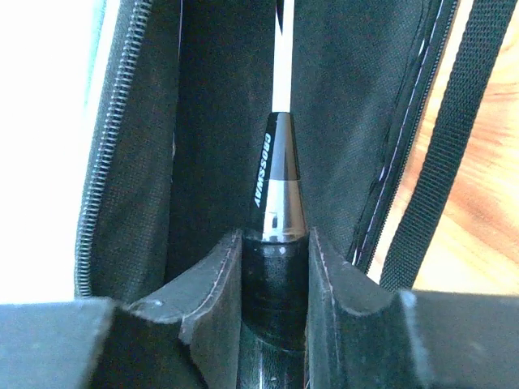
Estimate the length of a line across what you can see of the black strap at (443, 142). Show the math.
Real size ≈ 1.7 cm
Edge pixels: (431, 138), (465, 149)
Size in the image = √((465 − 431)² + (149 − 138)²) = 36 px
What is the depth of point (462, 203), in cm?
15.2
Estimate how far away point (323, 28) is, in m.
0.200
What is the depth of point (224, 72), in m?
0.186
